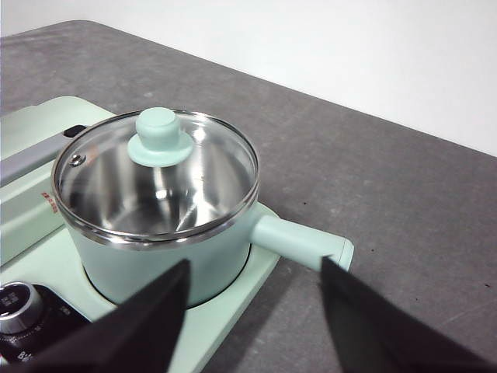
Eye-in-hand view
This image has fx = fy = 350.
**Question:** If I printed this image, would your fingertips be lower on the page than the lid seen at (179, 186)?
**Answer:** Yes.

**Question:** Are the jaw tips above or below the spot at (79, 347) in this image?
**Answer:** Above.

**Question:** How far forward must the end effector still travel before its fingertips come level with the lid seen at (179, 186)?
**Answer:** Roughly 13.8 centimeters.

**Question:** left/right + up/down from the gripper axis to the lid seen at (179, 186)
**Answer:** Left 5.6 centimeters; down 2.3 centimeters.

